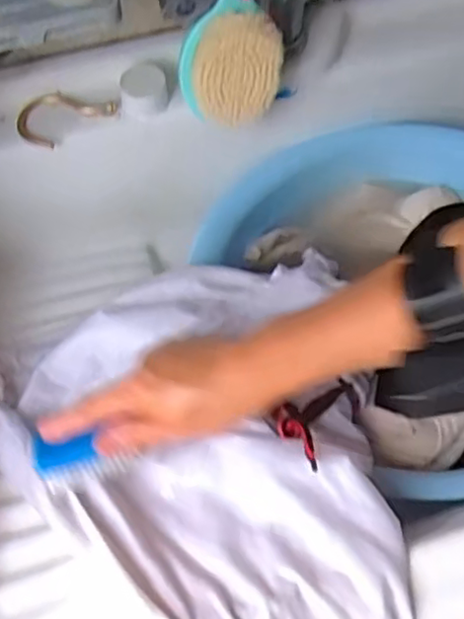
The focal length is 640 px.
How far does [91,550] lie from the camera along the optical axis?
43.1cm

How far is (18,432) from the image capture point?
0.492 metres

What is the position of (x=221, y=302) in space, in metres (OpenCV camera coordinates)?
(-0.009, -0.006, 0.528)

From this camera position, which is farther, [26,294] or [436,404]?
[26,294]

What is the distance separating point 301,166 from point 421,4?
18.3cm

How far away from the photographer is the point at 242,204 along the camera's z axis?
67.0 centimetres

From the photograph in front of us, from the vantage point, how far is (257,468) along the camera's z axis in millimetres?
447

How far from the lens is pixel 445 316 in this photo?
350 millimetres

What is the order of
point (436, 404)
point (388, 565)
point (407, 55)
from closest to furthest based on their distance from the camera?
point (436, 404) → point (388, 565) → point (407, 55)

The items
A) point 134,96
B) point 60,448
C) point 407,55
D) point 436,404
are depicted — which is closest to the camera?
point 436,404

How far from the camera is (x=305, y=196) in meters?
0.660

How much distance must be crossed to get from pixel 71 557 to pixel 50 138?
327 mm

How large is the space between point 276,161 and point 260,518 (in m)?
0.354

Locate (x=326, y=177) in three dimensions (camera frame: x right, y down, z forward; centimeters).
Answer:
(9.7, -13.6, 65.5)

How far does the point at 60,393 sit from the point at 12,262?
0.539 ft

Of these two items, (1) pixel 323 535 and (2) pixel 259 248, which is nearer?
(1) pixel 323 535

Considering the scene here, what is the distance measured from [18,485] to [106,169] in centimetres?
28.2

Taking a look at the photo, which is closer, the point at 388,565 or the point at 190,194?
the point at 388,565

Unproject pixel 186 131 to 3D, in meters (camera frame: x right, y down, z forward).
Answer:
(-0.042, -0.164, 0.580)

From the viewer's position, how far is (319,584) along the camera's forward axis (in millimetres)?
394

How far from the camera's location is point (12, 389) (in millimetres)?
539

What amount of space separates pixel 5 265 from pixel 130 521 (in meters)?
0.295

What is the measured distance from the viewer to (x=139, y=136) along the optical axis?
1.854 ft
